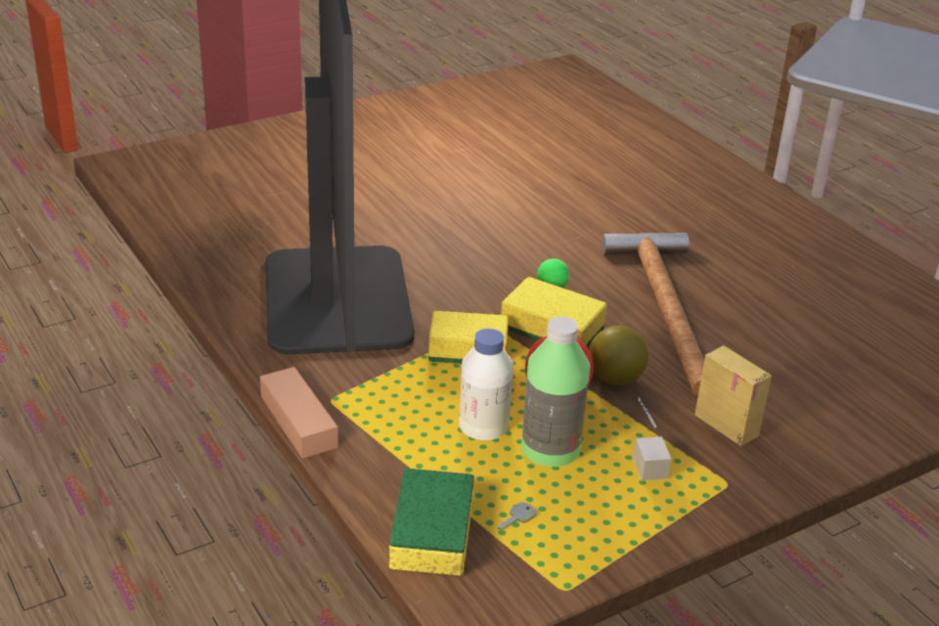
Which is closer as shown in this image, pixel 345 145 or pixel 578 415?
pixel 345 145

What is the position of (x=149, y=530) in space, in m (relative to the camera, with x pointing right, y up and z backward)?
(-0.530, -0.360, -2.153)

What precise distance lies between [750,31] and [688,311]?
274.7 centimetres

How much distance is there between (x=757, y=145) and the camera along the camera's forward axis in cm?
344.6

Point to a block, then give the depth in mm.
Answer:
(298, 412), 1350 mm

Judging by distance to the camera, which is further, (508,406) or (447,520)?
(508,406)

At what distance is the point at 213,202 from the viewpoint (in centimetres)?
176.8

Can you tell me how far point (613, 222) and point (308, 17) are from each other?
2.530 meters

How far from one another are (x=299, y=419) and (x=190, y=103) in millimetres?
2349

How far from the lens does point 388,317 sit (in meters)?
1.539

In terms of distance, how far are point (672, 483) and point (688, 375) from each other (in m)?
0.173

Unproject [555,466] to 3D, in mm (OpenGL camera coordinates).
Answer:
(88, -158, -1341)

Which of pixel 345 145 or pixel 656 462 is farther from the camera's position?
pixel 656 462

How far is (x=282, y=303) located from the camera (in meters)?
1.553

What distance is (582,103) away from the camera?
2085 mm

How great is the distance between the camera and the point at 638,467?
1340 mm

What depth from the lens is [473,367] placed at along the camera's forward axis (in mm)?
1332

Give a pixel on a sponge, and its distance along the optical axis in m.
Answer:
(548, 304), 1.527 m

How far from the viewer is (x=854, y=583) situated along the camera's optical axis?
83.48 inches
